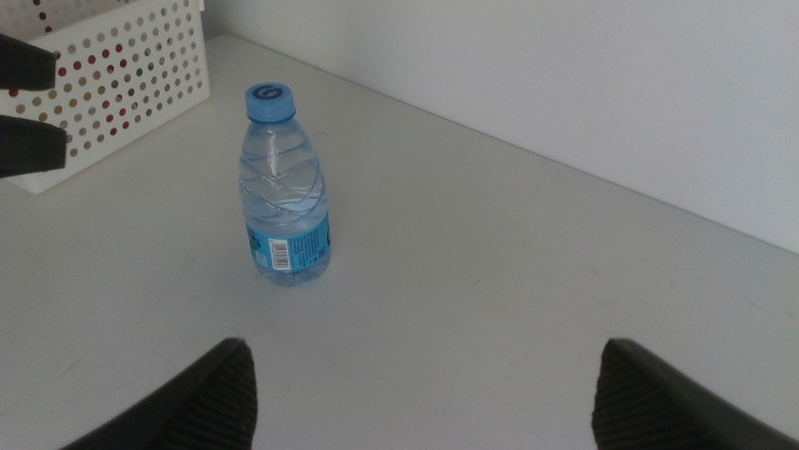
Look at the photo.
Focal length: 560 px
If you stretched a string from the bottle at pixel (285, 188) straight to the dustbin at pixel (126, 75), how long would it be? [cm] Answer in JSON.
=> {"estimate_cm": 28.6}
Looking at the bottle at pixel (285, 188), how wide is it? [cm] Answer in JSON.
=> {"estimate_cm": 6.3}
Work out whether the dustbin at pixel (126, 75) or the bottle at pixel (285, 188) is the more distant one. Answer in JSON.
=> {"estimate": "dustbin"}
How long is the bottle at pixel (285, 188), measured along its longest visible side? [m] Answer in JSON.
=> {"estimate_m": 0.162}
